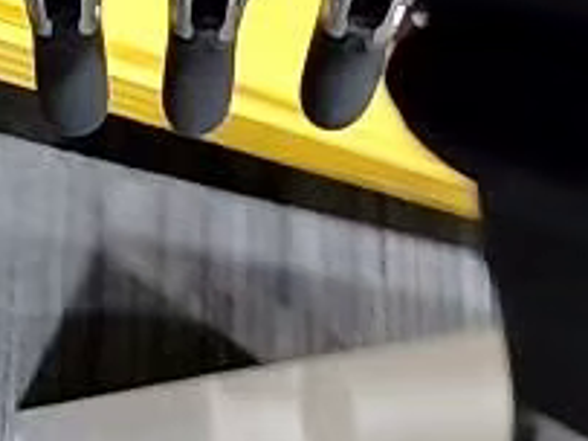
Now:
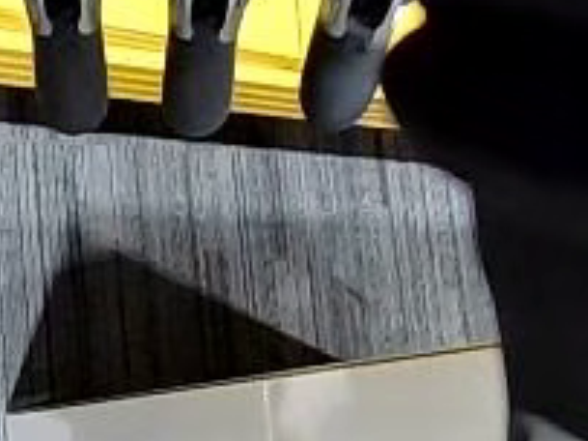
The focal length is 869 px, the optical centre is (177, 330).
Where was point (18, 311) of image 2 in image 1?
[38, 318]
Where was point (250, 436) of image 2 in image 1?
[275, 409]
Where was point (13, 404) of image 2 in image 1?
[24, 403]
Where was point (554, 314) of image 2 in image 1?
on the gripper
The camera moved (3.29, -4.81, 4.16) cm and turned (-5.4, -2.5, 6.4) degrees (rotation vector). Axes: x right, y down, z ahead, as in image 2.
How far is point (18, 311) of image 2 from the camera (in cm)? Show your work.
In image 1: (38, 318)
Lens distortion: small
With the camera's turn undone = (38, 318) rotated by (5.4, 2.5, -6.4) degrees = (71, 250)
Shift in y = 250 - 311 = -61 px
Pixels from centre = 250 - 330 = -80 px
Depth = (focal length * move down - pixels from centre * move ahead) / shift = (869 * (-4.81) - (-80) * 4.16) / (-61) = (-4179.89 - (-332.8)) / (-61) = -3847.09 / (-61) = 63.1 cm
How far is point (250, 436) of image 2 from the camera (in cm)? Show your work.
In image 1: (275, 409)
Lens distortion: small
With the camera's turn undone = (275, 409) rotated by (5.4, 2.5, -6.4) degrees = (317, 314)
Shift in y = 314 - 436 = -122 px
Pixels from centre = 314 - 330 = -16 px
Depth = (focal length * move down - pixels from centre * move ahead) / shift = (869 * (-4.81) - (-16) * 4.16) / (-122) = (-4179.89 - (-66.56)) / (-122) = -4113.33 / (-122) = 33.7 cm
